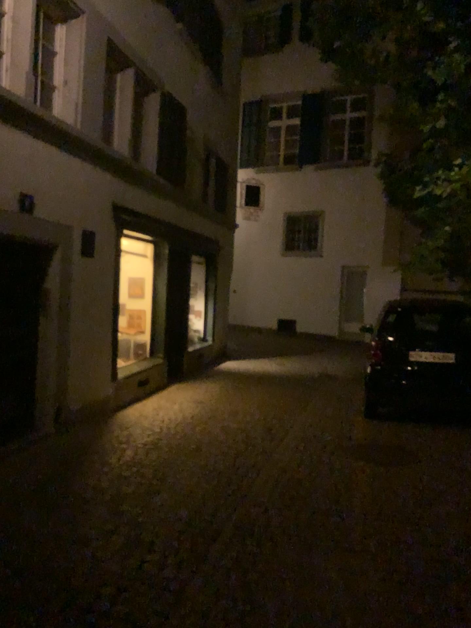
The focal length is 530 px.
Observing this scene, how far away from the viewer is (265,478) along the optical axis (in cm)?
448

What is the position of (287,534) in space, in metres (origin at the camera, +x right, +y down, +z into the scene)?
(0.34, 1.49, 3.45)

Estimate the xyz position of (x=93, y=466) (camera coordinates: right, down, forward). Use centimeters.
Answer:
(-119, 134, 444)

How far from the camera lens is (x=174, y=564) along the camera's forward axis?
3.05 meters

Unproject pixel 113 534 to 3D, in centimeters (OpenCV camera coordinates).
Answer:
(-76, 143, 331)

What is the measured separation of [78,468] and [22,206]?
87.6 inches

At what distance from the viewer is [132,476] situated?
4.31m

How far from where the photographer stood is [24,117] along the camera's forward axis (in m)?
4.44

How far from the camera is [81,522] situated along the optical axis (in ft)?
11.3

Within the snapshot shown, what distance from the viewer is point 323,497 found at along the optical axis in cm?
407

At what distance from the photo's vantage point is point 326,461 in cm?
492

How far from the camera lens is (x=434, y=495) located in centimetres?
412

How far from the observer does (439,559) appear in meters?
3.15

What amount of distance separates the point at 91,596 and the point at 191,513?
1146mm
